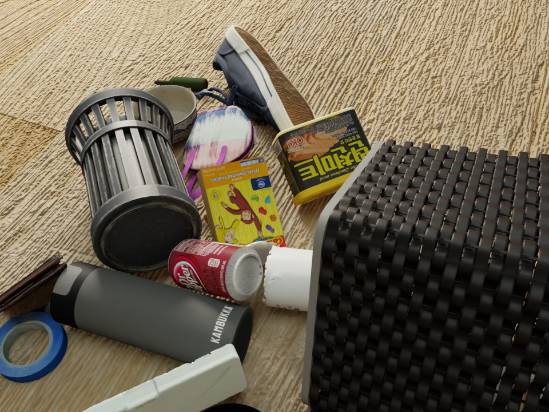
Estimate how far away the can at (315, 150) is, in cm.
76.8
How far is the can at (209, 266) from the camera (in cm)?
63.5
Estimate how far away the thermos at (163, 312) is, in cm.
64.2
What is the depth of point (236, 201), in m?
0.69
